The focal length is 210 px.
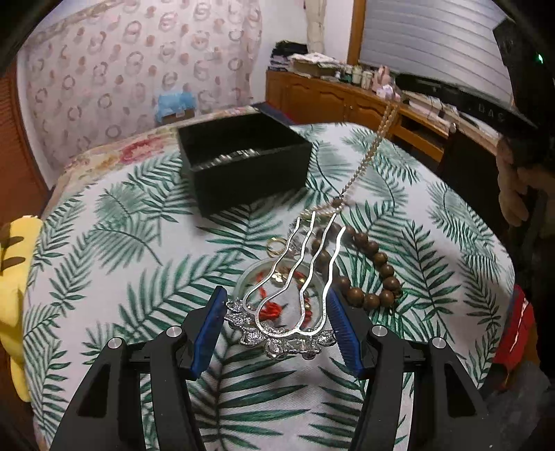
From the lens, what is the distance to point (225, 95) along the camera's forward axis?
1727mm

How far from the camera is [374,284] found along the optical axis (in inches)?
6.61

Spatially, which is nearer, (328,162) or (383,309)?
(383,309)

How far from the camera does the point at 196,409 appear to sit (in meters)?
0.10

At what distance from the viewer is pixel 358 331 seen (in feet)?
0.25

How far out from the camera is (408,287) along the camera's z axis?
166mm

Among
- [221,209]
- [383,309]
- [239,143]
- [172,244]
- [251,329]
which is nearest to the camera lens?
[251,329]

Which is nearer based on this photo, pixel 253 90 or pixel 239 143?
pixel 239 143

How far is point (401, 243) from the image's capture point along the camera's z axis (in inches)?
7.90

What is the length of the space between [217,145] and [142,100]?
188.4 centimetres

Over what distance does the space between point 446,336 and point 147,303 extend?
0.858 feet

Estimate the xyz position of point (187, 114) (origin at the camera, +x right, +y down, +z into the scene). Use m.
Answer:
(-0.775, -1.054, 1.517)

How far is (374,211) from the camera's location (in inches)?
9.05

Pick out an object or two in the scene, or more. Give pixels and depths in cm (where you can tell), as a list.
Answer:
- wooden bead bracelet (375, 274)
- palm-leaf cloth (121, 278): 15.2 cm
- gold ring (276, 246)
- pearl necklace (368, 156)
- silver hair fork (287, 284): 15.7 cm
- pale bangle (250, 278)

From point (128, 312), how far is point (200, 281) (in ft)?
0.23

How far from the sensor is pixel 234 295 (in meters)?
0.16

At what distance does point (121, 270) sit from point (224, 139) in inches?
8.38

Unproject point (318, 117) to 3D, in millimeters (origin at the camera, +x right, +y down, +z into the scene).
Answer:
(338, -967, 1524)
